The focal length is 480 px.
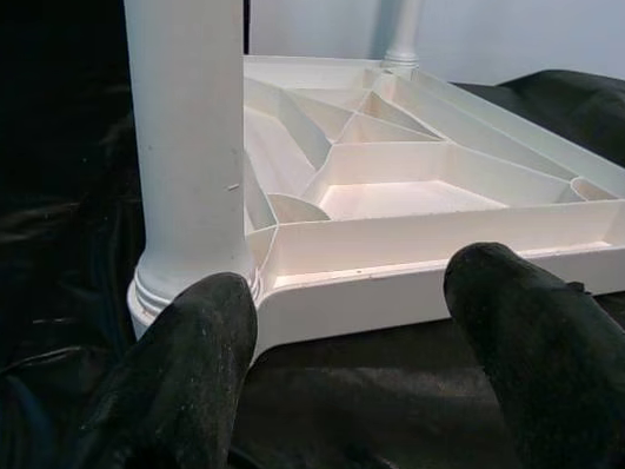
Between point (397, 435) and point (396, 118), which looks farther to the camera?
point (396, 118)

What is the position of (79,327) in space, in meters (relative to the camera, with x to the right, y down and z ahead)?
(-0.110, 0.044, 0.226)

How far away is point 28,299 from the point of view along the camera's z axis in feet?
0.789

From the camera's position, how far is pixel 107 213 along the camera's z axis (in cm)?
31.6

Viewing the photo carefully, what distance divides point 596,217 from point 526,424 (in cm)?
27.0

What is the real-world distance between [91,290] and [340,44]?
618 mm

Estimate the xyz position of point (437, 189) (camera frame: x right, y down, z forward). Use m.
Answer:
(0.097, -0.035, 0.372)

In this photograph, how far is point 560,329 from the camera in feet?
0.227

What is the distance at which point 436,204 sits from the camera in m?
0.351

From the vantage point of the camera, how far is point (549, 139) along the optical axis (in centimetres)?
38.8

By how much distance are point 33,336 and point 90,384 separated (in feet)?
0.145

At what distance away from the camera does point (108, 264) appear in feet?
0.878

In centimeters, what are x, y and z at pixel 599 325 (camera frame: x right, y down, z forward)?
(4.1, 1.3, 6.8)

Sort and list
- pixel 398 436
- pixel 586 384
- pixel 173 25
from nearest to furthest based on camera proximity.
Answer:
pixel 586 384, pixel 173 25, pixel 398 436

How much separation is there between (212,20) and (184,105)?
0.028m

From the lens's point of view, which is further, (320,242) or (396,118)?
(396,118)

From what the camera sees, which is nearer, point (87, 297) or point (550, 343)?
point (550, 343)

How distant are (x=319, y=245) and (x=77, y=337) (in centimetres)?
12.0

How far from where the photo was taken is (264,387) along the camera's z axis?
209 millimetres

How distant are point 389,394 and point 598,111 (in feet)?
1.610

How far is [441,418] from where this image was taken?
0.206 meters

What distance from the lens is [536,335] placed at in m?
0.073

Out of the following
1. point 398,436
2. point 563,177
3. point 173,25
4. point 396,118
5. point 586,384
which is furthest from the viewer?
point 396,118
